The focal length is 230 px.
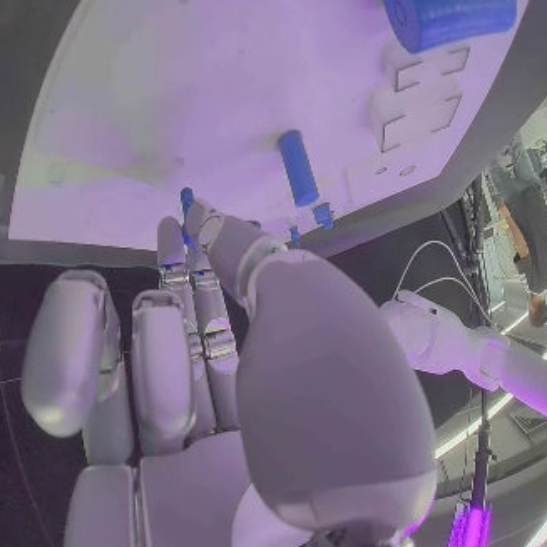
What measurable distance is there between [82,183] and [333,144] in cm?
19.7

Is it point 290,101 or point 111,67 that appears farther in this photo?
point 290,101

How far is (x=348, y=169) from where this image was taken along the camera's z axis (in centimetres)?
22.9

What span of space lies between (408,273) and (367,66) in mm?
723

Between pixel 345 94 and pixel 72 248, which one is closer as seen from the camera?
pixel 345 94

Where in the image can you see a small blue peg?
[186,199]

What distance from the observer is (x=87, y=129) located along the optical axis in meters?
0.086

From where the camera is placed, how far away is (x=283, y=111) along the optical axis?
0.135 meters

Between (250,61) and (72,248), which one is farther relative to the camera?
(72,248)

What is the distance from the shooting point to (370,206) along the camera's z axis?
38.9 cm

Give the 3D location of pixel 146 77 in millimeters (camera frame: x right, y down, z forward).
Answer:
(-57, -75, 81)

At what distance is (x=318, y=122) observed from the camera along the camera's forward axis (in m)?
0.155

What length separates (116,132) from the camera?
0.099 m

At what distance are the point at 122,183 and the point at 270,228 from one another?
219 millimetres

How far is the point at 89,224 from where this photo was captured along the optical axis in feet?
0.520

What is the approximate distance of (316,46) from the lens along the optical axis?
0.097m

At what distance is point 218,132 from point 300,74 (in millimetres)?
59

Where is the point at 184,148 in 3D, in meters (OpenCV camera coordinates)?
(-0.057, -0.067, 0.134)
